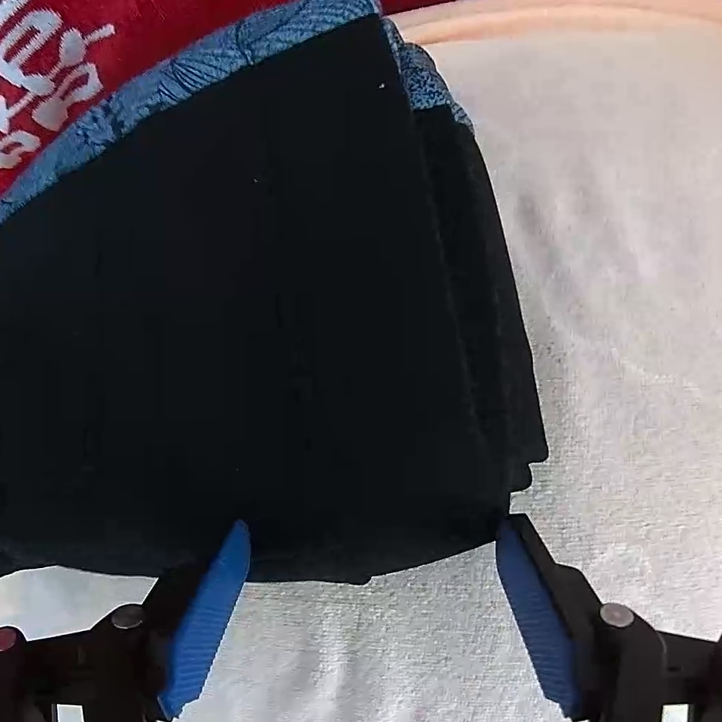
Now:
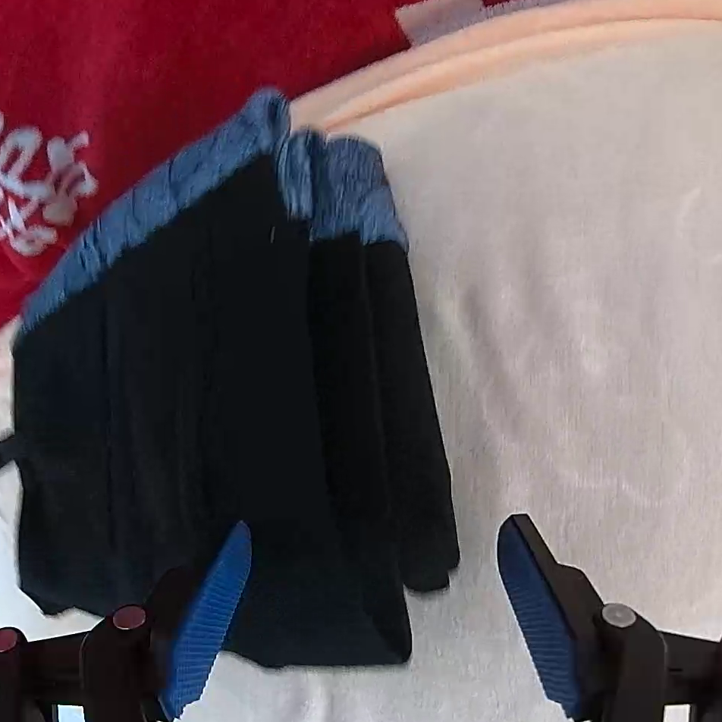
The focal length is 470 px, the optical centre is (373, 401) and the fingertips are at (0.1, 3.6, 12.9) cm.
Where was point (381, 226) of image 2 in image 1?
[461, 114]
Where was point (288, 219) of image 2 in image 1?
[393, 75]
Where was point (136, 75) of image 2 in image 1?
out of view
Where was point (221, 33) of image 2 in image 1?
out of view
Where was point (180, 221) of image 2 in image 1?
[244, 77]
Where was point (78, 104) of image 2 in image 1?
out of view
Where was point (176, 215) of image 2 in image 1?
[241, 70]
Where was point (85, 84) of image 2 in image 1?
out of view
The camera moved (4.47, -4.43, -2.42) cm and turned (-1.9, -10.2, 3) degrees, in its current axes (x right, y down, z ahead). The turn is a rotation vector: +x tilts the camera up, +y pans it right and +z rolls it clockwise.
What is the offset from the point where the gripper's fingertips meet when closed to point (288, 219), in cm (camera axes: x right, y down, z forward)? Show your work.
In image 1: (393, 75)
Lens distortion: too large to triangulate
Estimated depth ≈ 13.2 cm
Right of the camera ≈ -2.6 cm
Down from the camera ≈ -5.5 cm
Offset = (right, down, depth) − fingertips = (-2.6, -5.5, 13.2) − (0.1, 3.6, 12.9) = (-2.7, -9.1, 0.3) cm
Between the fingers? no
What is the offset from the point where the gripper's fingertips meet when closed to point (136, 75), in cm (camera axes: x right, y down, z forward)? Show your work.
In image 1: out of view, so can't triangulate
Estimated depth ≈ 16.9 cm
Right of the camera ≈ -11.8 cm
Down from the camera ≈ -16.3 cm
Offset = (right, down, depth) − fingertips = (-11.8, -16.3, 16.9) − (0.1, 3.6, 12.9) = (-11.9, -19.9, 4.0) cm
Between the fingers? no
